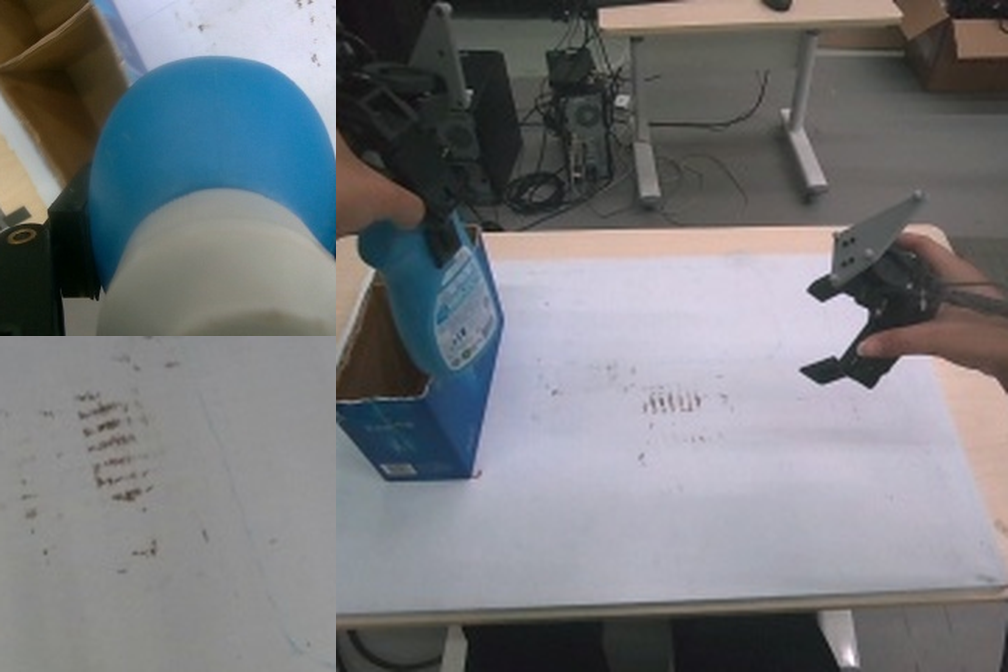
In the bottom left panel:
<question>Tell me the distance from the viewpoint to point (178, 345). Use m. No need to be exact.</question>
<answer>0.37m</answer>
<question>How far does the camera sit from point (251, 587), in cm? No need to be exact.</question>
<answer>31cm</answer>
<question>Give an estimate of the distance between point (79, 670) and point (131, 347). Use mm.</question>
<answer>199mm</answer>
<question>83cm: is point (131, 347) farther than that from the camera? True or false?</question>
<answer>false</answer>
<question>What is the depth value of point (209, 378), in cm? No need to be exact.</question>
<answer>36cm</answer>
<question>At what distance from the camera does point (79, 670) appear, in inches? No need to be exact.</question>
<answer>11in</answer>
